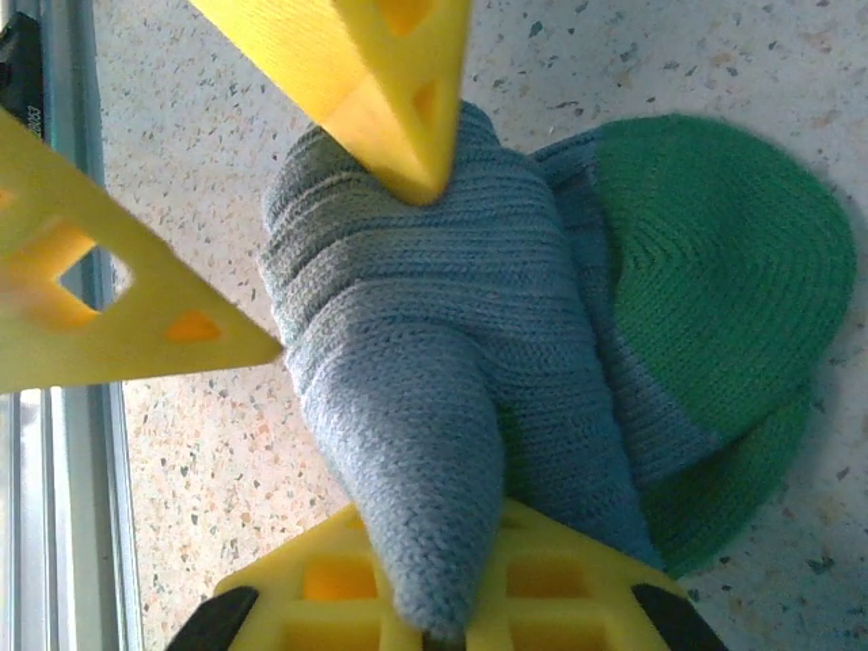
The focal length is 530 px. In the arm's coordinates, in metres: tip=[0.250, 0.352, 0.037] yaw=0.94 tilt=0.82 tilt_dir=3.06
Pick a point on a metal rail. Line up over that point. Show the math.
Metal rail: pixel (75, 448)
Going straight down, the gripper lands at: (509, 509)
Offset right in the picture ≈ -0.202 m
Offset up in the picture ≈ 0.014 m
Picture right, in the arm's axes = (cos(yaw), sin(yaw)) = (cos(0.94), sin(0.94)) = (0.590, 0.808)
Picture up, in the arm's axes = (-sin(yaw), cos(yaw)) = (-0.808, 0.590)
Move = offset right × picture right + offset up × picture up = -0.202 × (0.590, 0.808) + 0.014 × (-0.808, 0.590) = (-0.130, -0.155) m
New position = tip + move = (0.250, 0.352) + (-0.130, -0.155) = (0.120, 0.197) m
Length of the move = √((-0.130)² + (-0.155)²) = 0.202 m
Lined up before moving (within 0.02 m)? 0.202 ≥ 0.02, so no
